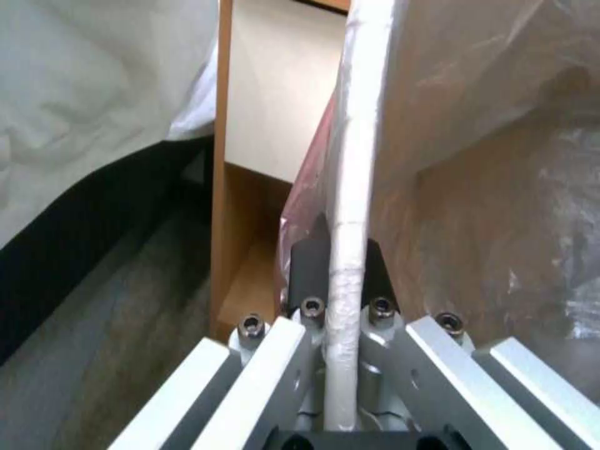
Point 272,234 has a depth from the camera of 682 millimeters.
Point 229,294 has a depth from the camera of 546 millimeters.
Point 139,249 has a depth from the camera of 656 millimeters.
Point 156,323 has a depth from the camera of 551 millimeters.
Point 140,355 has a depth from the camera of 505 millimeters.
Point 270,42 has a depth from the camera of 305 millimeters.
